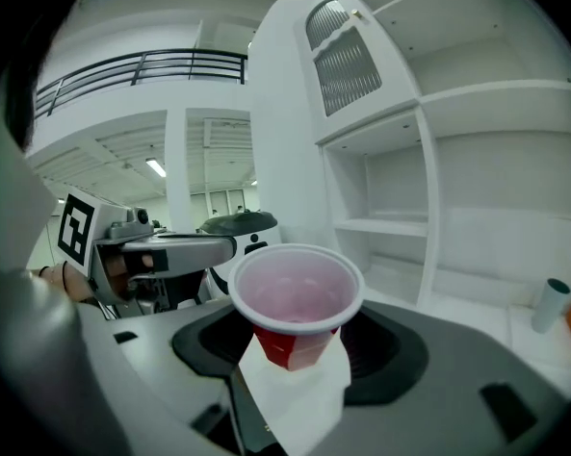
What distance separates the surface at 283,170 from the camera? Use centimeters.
about 108 cm

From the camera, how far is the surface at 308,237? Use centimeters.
about 94 cm

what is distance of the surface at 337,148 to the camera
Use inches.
about 15 in

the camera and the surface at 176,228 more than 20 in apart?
yes

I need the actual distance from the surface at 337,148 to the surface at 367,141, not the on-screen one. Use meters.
about 0.09 m

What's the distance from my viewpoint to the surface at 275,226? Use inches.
about 41 in

